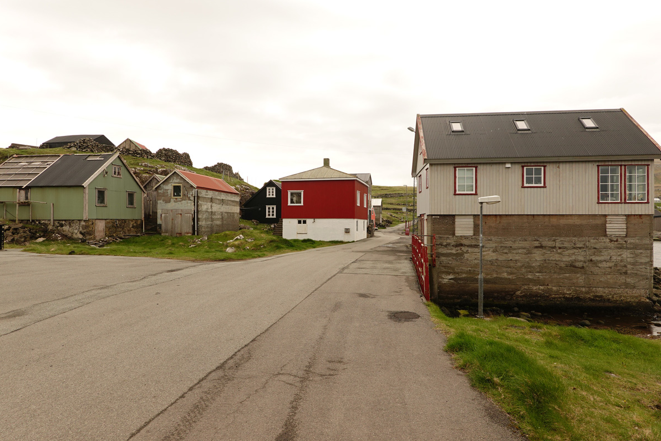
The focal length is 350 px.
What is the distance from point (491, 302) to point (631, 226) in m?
7.73

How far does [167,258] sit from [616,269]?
81.0 ft

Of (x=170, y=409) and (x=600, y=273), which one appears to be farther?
(x=600, y=273)

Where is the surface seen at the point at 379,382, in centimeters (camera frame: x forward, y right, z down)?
(534, 74, 246)

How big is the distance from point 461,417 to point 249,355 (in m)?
3.67

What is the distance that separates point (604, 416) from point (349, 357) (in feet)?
12.2

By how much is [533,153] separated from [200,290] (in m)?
17.0

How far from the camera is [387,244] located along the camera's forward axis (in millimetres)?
34300

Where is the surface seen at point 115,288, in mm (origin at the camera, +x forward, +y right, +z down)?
(11949, -7296, 2313)

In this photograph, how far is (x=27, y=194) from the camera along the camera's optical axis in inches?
1149

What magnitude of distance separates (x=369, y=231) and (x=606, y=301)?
1256 inches

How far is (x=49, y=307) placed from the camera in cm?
937

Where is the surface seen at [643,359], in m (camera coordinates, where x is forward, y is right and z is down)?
(9.61, 8.55, 3.80)

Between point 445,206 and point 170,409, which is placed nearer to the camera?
point 170,409

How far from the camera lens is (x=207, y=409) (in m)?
4.44

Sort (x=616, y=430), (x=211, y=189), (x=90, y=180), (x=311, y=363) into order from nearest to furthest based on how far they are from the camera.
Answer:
(x=616, y=430) < (x=311, y=363) < (x=90, y=180) < (x=211, y=189)

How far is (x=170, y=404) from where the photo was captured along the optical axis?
4.53 meters

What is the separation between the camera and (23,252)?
22.3 meters

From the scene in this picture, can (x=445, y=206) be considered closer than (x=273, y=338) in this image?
No

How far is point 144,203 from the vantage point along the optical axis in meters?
35.4

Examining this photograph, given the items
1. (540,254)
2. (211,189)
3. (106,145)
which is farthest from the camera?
(106,145)

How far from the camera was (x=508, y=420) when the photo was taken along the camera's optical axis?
4.40m

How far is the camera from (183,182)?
1315 inches
